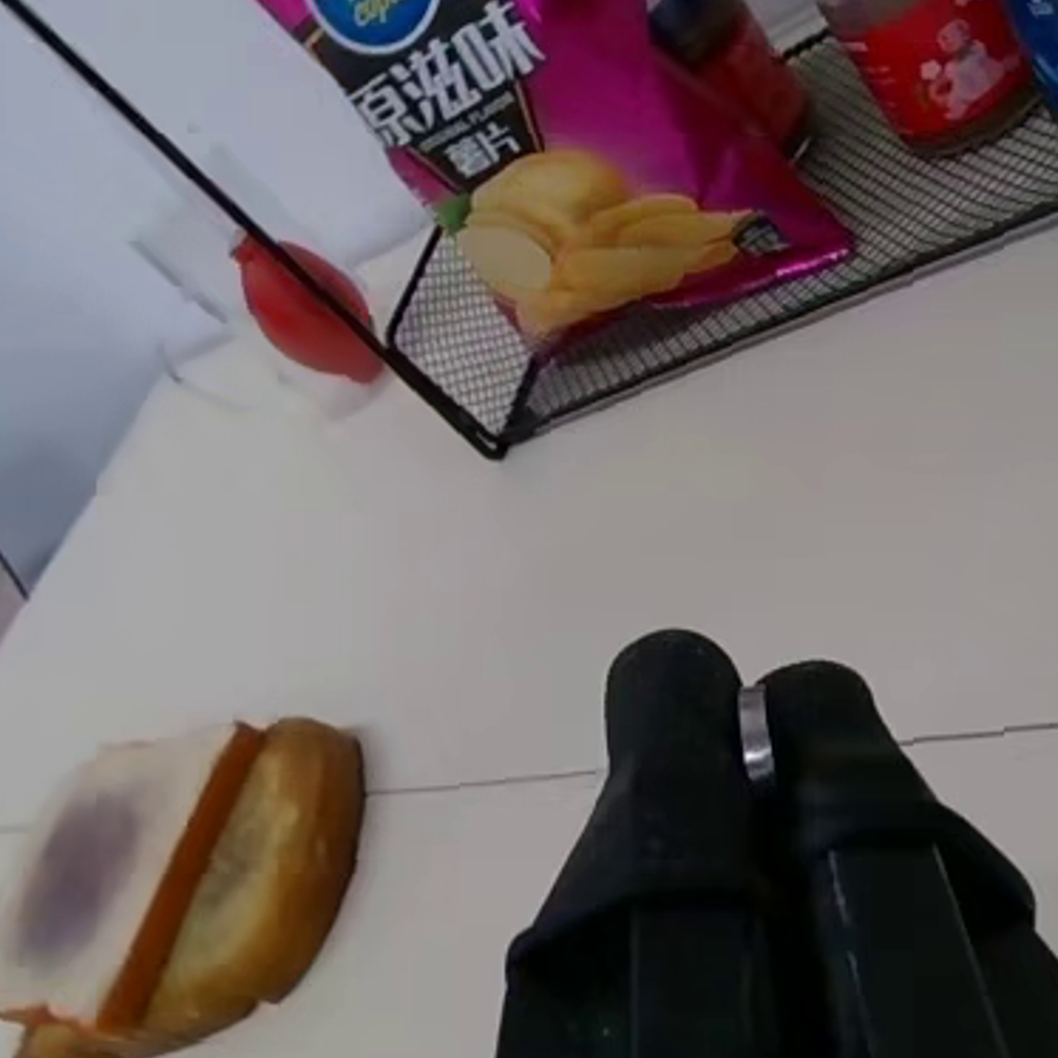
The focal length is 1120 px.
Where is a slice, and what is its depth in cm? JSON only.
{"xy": [89, 909], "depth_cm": 36.2}
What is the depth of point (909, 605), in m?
0.267
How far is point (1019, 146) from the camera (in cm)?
33.8
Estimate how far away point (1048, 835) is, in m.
0.213
